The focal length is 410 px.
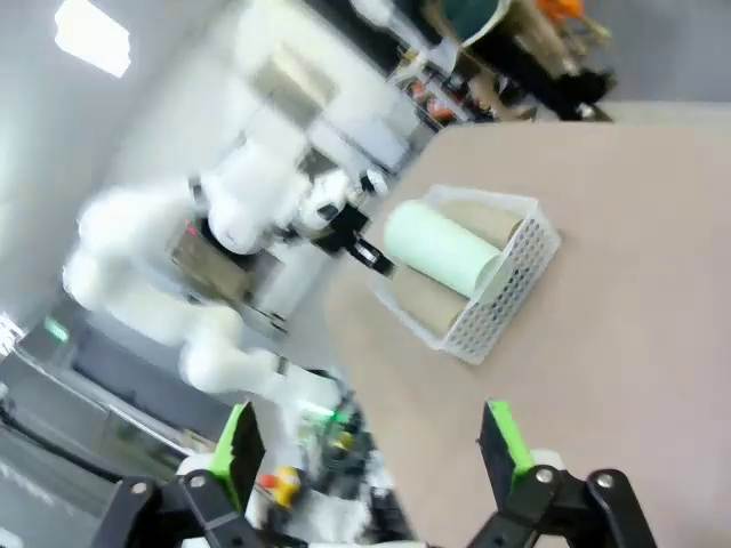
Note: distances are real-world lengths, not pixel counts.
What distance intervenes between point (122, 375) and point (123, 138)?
2.585m

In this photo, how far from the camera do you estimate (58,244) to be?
318.8cm

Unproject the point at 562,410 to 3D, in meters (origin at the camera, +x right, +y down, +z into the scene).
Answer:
(0.188, 0.117, 0.358)

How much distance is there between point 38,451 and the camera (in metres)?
2.180

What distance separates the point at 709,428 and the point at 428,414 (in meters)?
0.350

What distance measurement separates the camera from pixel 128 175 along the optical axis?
351.8cm

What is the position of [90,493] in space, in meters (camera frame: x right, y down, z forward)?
(-2.000, 1.488, 2.278)

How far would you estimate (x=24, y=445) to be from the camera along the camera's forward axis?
83.72 inches

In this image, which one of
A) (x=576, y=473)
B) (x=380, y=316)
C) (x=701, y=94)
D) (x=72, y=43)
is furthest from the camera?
(x=72, y=43)

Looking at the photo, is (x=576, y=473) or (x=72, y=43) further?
(x=72, y=43)

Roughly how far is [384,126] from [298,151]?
2.861ft

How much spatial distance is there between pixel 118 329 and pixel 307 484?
396.9 cm

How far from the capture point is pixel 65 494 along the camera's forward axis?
84.69 inches

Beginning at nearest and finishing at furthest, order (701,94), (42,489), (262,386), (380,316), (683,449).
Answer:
(683,449), (380,316), (262,386), (701,94), (42,489)

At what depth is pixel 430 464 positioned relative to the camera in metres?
0.467

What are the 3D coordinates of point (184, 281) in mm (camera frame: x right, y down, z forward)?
(-1745, -68, 3732)

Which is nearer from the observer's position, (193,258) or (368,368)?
(368,368)

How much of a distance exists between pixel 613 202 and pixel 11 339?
13.893 ft

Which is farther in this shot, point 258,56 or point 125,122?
point 258,56

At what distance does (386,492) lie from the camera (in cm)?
69.8

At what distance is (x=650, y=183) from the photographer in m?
0.392

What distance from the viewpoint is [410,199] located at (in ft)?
3.171
